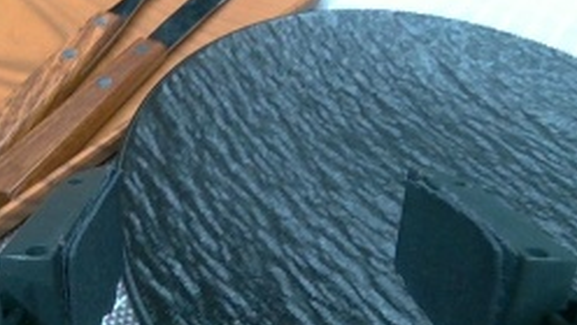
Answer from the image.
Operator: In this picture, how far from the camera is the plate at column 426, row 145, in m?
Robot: About 0.192m
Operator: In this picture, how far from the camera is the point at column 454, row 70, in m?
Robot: About 0.220m
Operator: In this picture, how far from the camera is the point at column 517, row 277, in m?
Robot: About 0.074m
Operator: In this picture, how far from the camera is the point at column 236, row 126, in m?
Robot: About 0.175m
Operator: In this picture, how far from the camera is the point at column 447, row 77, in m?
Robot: About 0.218m
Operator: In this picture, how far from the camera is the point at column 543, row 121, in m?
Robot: About 0.207m
